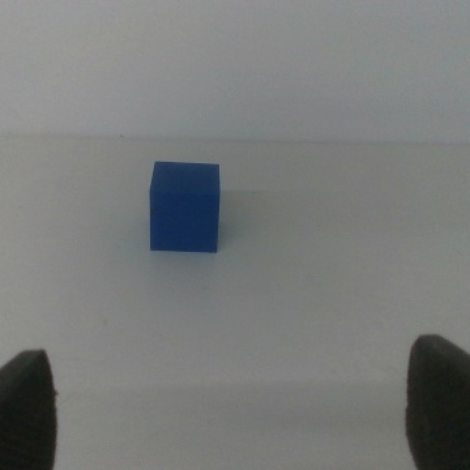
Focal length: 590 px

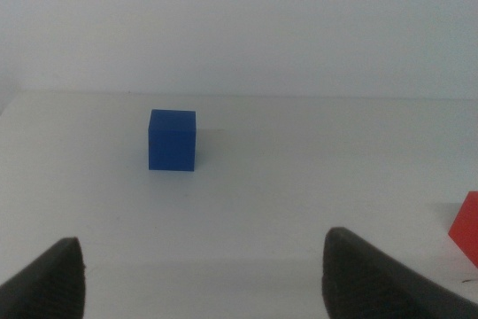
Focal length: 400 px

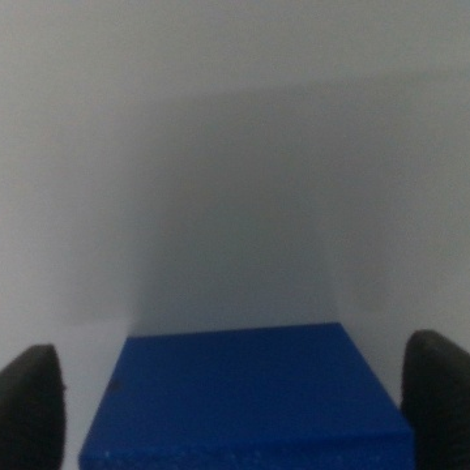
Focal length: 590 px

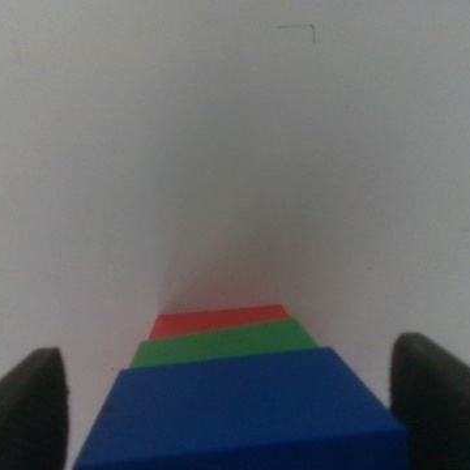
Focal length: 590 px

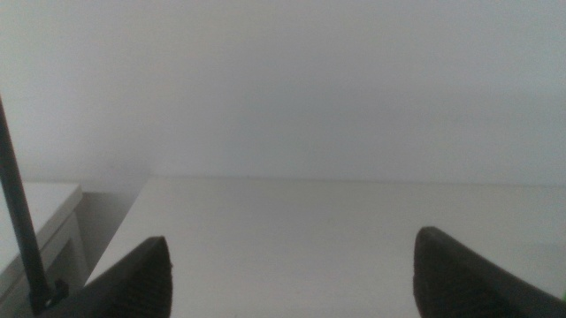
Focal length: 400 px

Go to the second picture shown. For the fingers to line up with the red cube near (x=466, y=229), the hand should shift 229 mm right.
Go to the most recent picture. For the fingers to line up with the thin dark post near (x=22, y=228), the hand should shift 281 mm left.
